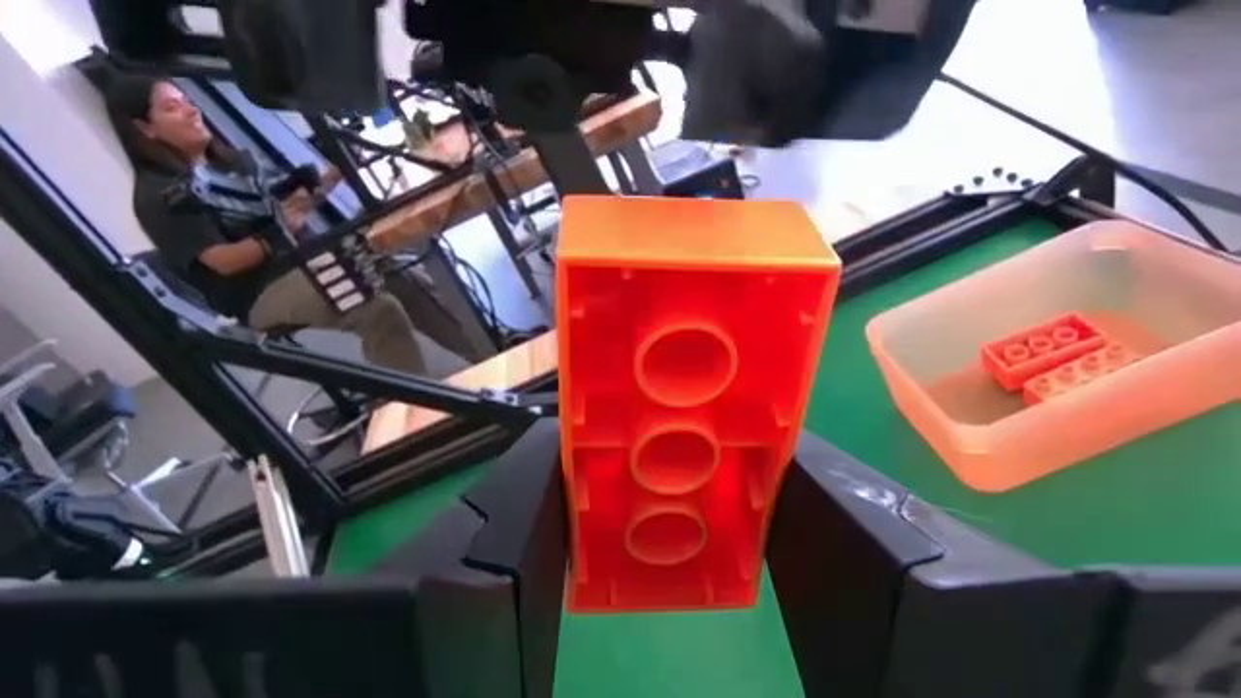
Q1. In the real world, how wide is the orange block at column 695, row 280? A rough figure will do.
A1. 0.03 meters

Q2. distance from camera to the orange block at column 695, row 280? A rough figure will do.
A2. 0.08 meters

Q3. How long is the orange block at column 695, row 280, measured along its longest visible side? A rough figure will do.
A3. 0.06 meters

